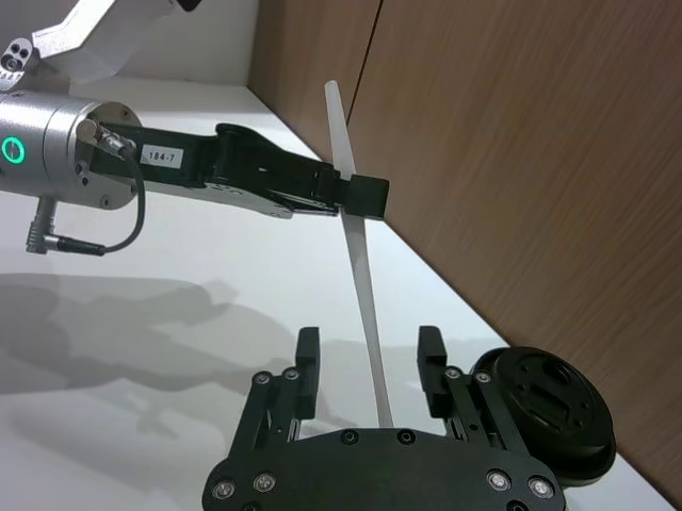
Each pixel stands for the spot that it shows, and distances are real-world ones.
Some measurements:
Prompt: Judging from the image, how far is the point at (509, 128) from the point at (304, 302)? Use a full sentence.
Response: A straight line from the point at (509, 128) to the point at (304, 302) would be 26.2cm long.

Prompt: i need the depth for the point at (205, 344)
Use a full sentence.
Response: The depth of the point at (205, 344) is 33.7cm.

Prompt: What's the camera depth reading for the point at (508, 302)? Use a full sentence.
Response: The z-distance from the camera to the point at (508, 302) is 43.6cm.

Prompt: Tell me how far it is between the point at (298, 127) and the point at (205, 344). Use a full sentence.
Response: The 3D distance between the point at (298, 127) and the point at (205, 344) comes to 48.8cm.

